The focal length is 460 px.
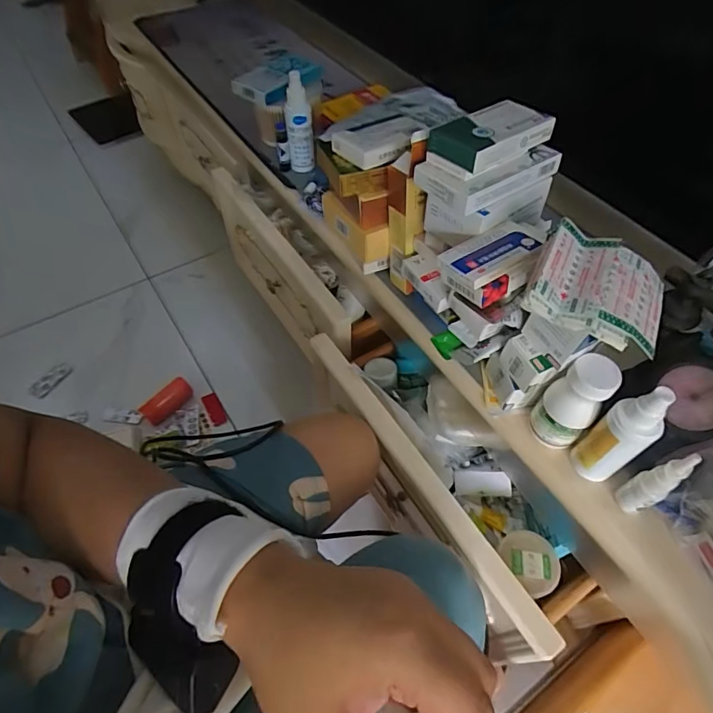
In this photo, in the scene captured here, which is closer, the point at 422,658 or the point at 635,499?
the point at 422,658

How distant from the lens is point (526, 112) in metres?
0.446

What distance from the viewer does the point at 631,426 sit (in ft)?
1.238

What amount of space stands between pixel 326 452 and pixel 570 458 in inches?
9.52

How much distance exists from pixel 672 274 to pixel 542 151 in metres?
0.166

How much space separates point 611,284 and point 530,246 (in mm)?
94

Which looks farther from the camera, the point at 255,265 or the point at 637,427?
the point at 255,265

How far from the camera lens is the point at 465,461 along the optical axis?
1.804 feet

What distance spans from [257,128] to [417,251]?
1.326ft

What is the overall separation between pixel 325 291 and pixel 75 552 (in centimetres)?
43.9

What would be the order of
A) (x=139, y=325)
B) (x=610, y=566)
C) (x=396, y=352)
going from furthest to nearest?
(x=139, y=325), (x=396, y=352), (x=610, y=566)

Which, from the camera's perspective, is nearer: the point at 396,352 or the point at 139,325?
the point at 396,352

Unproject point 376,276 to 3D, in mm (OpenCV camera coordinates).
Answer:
(26, -104, 601)

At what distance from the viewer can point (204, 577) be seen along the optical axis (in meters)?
0.233

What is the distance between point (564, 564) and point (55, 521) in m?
0.495

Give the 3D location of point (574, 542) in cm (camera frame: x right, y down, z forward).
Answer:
(24.0, 20.5, 50.7)

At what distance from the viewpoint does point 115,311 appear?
1151mm

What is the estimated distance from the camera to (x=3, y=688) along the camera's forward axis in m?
0.218

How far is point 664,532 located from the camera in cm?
41.7

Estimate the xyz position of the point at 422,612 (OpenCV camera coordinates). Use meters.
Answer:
(0.031, 0.119, 0.214)

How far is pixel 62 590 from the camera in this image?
24.7 cm

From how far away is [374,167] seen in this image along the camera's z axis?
0.508 m

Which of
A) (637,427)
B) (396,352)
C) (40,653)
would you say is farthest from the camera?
(396,352)
